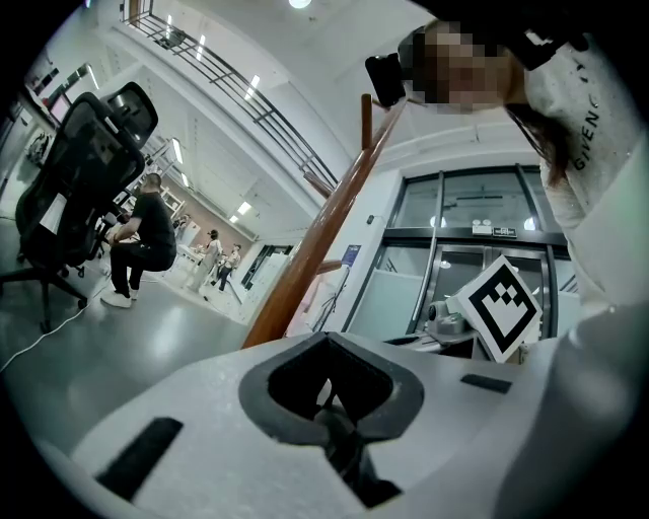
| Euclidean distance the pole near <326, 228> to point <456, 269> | 2.45 m |
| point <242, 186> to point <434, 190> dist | 4.46 m |
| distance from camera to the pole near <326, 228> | 0.16 m |
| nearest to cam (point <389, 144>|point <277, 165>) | Point <277, 165> |
